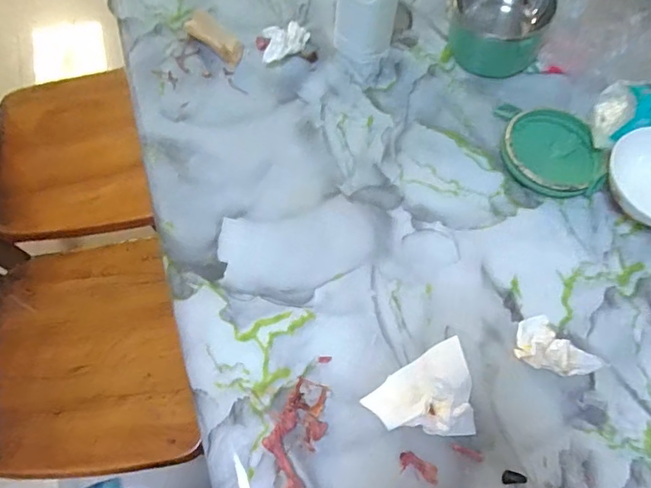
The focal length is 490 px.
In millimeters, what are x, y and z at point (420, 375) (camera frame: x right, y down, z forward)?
(108, 149, 558)

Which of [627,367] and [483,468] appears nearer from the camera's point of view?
[483,468]

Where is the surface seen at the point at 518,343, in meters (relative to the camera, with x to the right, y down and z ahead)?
(0.228, 0.118, 0.585)

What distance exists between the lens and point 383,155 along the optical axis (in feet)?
2.315

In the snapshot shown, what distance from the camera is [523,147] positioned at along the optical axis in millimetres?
726

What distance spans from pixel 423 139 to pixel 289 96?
21.1 centimetres

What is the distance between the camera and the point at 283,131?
2.355 feet

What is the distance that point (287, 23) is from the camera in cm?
79.6

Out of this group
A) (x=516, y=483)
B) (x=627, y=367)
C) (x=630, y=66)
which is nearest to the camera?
(x=516, y=483)

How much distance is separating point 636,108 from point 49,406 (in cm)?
101.1

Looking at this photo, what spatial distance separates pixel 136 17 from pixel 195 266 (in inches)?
17.84

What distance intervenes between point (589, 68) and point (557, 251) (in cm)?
30.9

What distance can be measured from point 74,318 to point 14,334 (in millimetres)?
105

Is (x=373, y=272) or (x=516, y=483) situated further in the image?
(x=373, y=272)

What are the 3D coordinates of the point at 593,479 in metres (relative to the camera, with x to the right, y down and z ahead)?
(0.289, 0.253, 0.532)

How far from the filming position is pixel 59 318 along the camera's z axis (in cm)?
92.2

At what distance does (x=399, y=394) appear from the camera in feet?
1.801

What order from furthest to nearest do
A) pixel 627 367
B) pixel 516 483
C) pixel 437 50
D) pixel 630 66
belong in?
1. pixel 437 50
2. pixel 630 66
3. pixel 627 367
4. pixel 516 483

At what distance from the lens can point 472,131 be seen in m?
0.736

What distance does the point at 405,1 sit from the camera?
0.850 m

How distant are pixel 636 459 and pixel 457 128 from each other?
0.475 meters

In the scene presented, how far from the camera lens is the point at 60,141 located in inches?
43.06

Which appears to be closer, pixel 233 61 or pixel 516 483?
pixel 516 483
